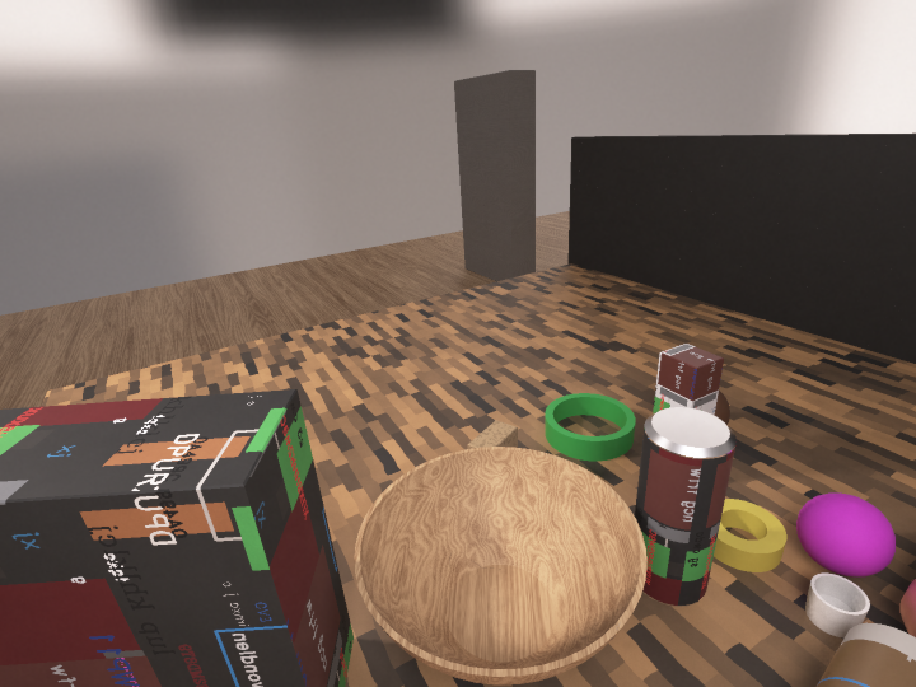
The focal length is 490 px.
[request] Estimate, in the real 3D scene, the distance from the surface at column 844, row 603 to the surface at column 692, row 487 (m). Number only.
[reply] 0.151
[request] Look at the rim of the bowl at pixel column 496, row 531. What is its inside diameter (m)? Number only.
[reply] 0.176
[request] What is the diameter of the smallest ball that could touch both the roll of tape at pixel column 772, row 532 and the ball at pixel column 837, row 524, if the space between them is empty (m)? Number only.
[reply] 0.007
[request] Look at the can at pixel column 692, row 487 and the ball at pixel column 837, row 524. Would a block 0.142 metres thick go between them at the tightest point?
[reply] No
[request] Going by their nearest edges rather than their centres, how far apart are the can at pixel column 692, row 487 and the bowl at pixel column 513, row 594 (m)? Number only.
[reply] 0.009
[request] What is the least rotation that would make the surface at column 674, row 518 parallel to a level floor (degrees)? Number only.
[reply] 90
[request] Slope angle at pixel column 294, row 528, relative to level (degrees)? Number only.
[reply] 90
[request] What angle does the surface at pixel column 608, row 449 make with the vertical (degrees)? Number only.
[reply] 0
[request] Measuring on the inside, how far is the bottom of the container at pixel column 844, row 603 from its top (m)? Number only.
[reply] 0.017
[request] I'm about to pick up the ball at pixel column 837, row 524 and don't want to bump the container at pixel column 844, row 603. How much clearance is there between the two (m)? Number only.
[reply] 0.010
